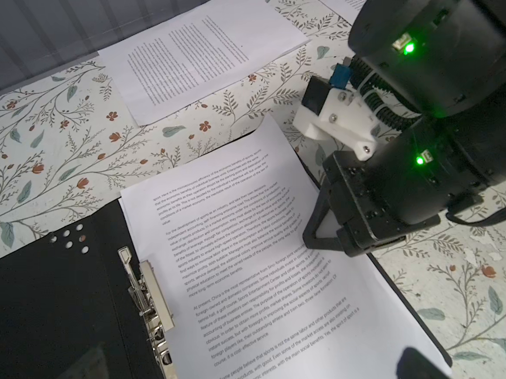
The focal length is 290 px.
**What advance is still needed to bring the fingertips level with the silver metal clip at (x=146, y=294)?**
6.4 inches

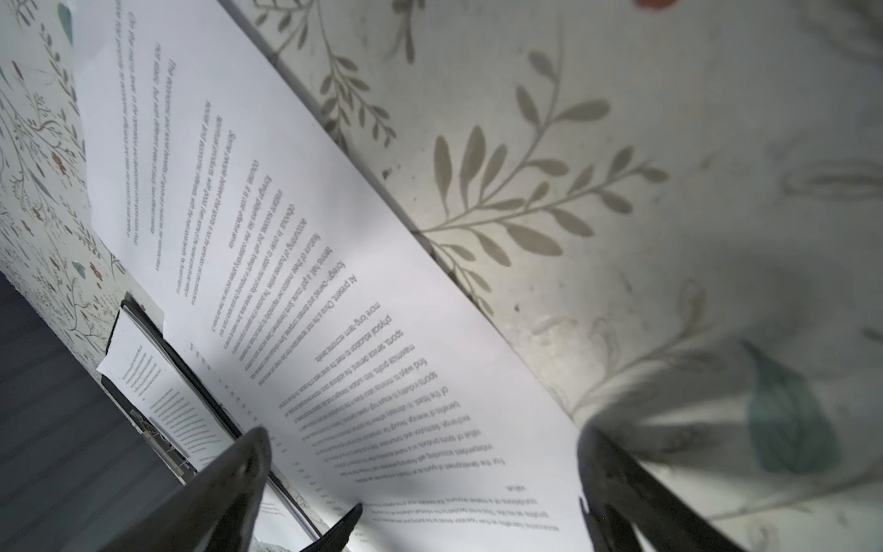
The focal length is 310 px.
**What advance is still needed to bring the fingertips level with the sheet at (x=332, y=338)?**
1.9 inches

